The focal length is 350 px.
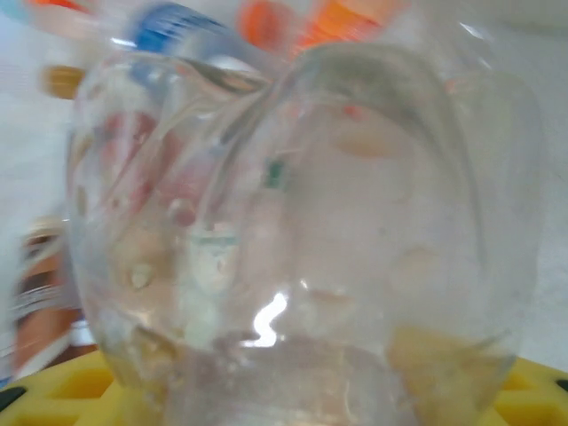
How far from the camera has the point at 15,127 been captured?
44.4 cm

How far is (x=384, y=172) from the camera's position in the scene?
0.143 metres

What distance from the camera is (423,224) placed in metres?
0.134

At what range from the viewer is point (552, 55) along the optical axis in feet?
0.554

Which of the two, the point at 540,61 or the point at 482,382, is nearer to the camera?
the point at 482,382

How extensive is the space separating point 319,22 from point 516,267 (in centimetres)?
15.6

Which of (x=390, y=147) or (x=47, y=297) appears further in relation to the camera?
(x=47, y=297)

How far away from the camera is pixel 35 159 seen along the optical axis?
16.18 inches

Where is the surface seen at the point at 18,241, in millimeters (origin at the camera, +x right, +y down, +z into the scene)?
(-312, 33, 411)

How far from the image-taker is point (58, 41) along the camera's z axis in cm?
41.1

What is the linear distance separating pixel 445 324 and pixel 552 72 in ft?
0.449

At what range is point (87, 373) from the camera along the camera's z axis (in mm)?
68

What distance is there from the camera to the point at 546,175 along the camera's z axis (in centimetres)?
16.5

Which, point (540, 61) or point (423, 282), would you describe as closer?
point (423, 282)

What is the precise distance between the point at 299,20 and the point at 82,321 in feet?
0.951

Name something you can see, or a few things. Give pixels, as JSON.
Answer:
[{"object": "glossy clear bottle", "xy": [293, 231]}]

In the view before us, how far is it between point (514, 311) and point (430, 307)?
69 millimetres

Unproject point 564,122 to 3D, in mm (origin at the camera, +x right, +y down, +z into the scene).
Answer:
(135, -44, 164)
